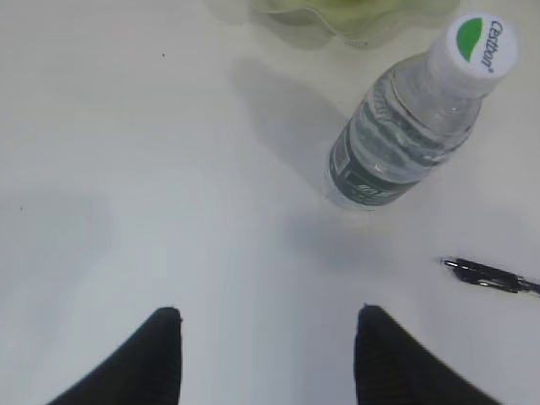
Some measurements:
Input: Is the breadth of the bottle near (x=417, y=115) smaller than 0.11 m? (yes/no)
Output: Yes
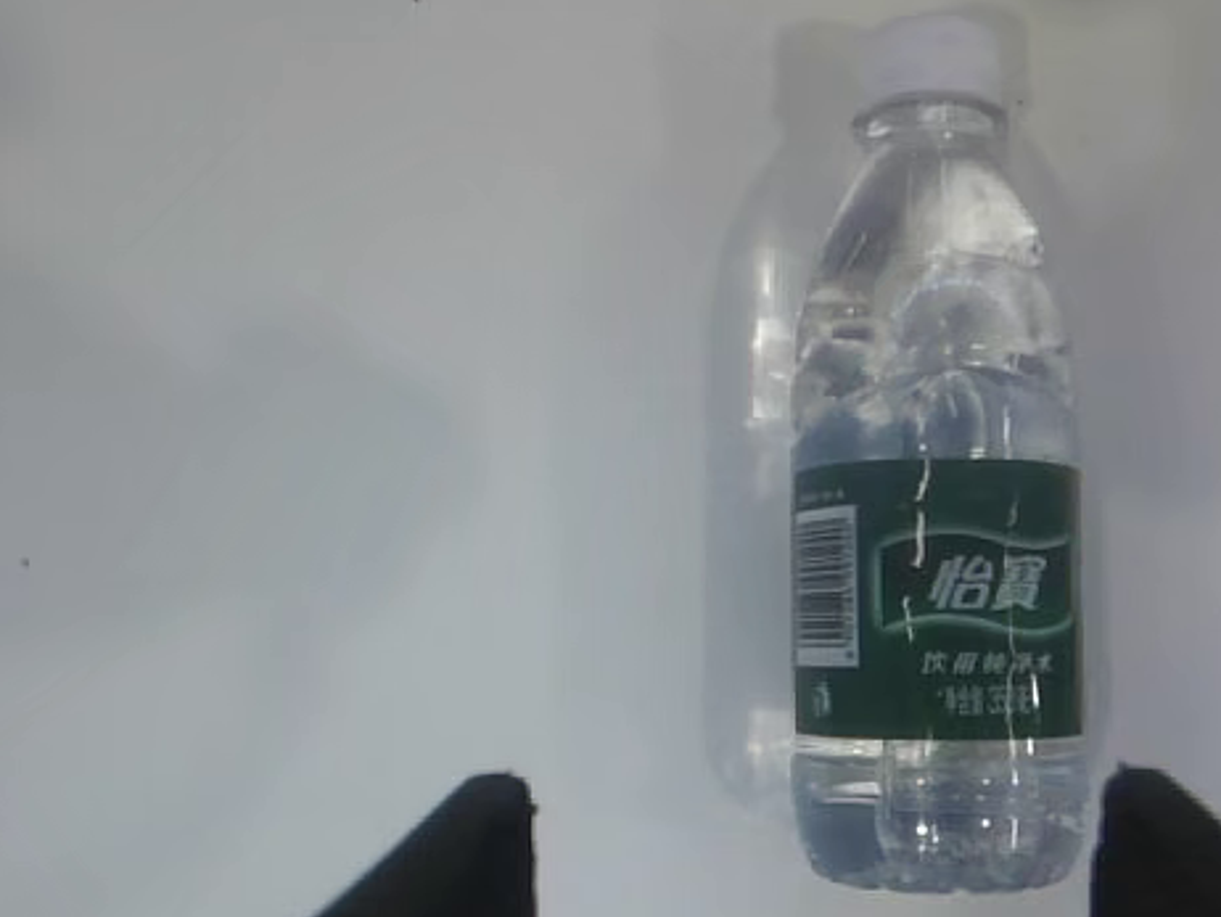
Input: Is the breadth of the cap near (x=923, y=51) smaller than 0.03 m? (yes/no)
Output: Yes
